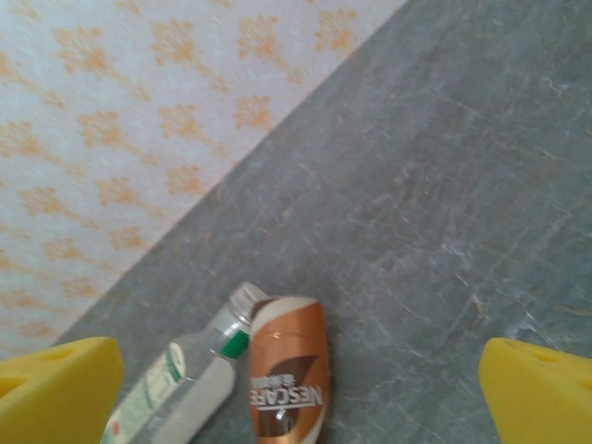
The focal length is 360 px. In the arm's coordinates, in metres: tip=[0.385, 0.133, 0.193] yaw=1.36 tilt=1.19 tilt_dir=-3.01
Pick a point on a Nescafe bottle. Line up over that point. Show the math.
Nescafe bottle: at (288, 379)
Going straight down, the gripper lands at: (502, 414)
Error right in the picture ≈ -0.112 m
Error up in the picture ≈ 0.024 m
Picture right, in the arm's axes = (cos(yaw), sin(yaw)) = (cos(1.36), sin(1.36)) = (0.209, 0.978)
Picture up, in the arm's axes = (-sin(yaw), cos(yaw)) = (-0.978, 0.209)
Move = error right × picture right + error up × picture up = -0.112 × (0.209, 0.978) + 0.024 × (-0.978, 0.209) = (-0.047, -0.105) m
Goal = tip + move = (0.385, 0.133) + (-0.047, -0.105) = (0.338, 0.028) m
Distance to move = √((-0.047)² + (-0.105)²) = 0.115 m
Already lined up (within 0.02 m)? 0.115 ≥ 0.02, so no
